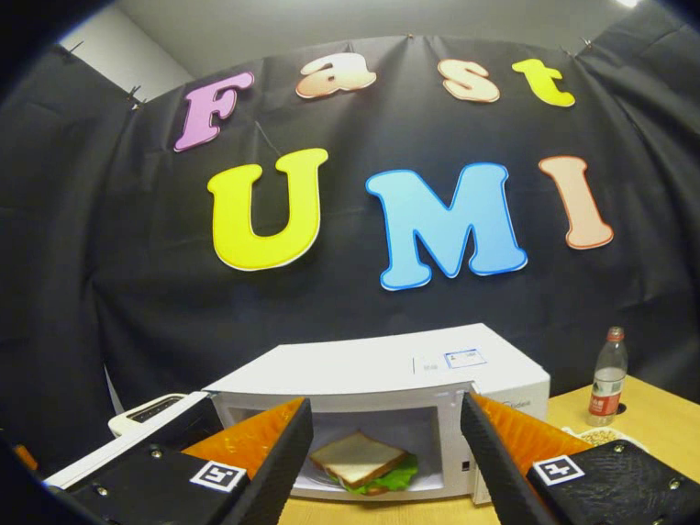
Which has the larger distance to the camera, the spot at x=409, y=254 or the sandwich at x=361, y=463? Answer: the spot at x=409, y=254
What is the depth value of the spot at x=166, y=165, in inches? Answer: ~29.2 inches
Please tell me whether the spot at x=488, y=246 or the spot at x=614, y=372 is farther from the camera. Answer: the spot at x=488, y=246
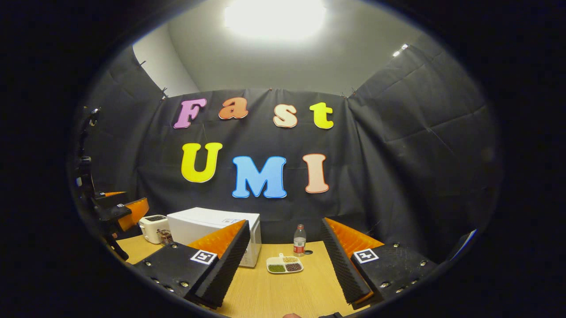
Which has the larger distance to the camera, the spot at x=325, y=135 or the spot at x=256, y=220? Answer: the spot at x=325, y=135
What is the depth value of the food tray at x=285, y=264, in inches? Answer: ~19.1 inches
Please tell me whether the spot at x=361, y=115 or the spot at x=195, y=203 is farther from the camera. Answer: the spot at x=361, y=115
